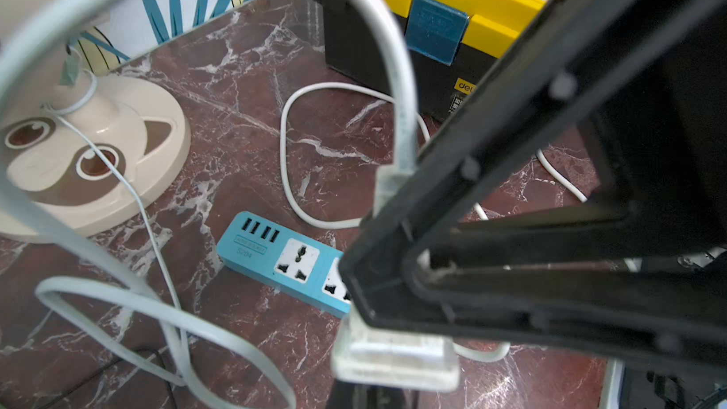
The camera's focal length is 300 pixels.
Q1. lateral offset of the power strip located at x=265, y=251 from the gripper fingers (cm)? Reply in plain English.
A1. From here, 9.6 centimetres left.

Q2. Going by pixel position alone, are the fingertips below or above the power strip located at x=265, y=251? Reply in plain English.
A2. In the image, the fingertips are below the power strip located at x=265, y=251.

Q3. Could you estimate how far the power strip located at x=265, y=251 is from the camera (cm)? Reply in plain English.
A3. About 29.2 centimetres from the camera.

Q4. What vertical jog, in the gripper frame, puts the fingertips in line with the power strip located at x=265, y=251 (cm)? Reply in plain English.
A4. The gripper should go 10.2 centimetres down.

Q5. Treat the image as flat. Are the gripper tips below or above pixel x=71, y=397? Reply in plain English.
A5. In the image, the gripper tips are above pixel x=71, y=397.

